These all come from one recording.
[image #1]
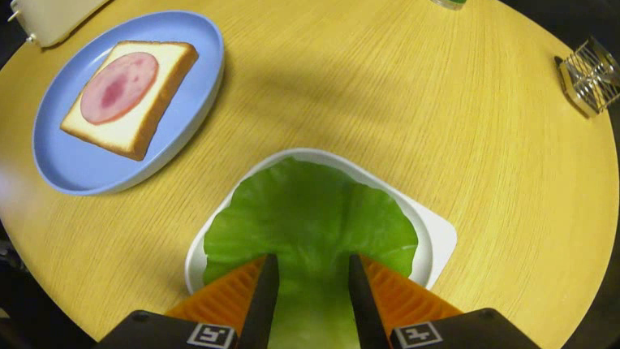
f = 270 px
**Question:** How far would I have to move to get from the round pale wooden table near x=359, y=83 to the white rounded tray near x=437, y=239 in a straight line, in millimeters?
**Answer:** 150mm

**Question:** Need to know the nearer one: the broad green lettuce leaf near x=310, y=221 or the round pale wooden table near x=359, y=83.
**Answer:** the broad green lettuce leaf

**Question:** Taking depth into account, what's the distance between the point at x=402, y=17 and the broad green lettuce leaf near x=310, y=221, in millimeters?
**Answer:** 276mm

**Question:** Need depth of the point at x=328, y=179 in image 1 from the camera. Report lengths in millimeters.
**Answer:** 161mm

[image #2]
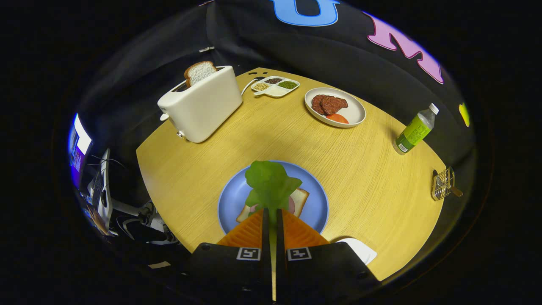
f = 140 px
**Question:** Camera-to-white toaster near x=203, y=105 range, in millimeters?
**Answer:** 271mm

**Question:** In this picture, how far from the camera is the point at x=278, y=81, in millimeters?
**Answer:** 476mm

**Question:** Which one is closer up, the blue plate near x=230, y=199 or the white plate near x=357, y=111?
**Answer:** the blue plate

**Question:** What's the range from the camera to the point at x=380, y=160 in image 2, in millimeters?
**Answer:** 284mm

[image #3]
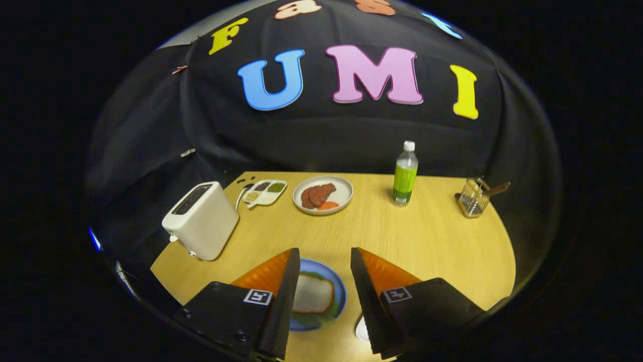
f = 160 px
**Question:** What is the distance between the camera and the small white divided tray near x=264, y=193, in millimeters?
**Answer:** 596mm

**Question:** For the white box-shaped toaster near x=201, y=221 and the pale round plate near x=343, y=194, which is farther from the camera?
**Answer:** the pale round plate

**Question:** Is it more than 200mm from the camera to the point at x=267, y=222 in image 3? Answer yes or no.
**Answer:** yes

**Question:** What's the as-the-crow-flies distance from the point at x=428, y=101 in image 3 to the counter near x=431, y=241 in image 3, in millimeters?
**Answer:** 554mm

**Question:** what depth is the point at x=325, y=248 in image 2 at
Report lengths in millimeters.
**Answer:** 62mm

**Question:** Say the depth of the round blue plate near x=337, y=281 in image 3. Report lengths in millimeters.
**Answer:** 261mm

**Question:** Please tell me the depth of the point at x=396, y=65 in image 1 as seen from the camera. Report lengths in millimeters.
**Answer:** 213mm

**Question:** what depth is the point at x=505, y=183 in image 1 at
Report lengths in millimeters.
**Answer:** 175mm

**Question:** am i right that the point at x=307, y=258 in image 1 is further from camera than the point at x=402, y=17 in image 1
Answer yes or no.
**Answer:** no

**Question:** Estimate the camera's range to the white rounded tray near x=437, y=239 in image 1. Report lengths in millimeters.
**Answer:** 154mm

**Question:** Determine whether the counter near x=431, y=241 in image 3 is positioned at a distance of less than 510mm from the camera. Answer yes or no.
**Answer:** yes

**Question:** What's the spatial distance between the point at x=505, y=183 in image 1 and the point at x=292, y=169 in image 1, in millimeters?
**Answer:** 170mm

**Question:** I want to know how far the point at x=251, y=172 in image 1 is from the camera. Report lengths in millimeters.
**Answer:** 172mm

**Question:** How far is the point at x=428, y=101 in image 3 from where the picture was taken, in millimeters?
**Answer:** 446mm

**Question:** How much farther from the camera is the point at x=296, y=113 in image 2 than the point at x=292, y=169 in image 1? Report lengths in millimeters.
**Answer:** 220mm

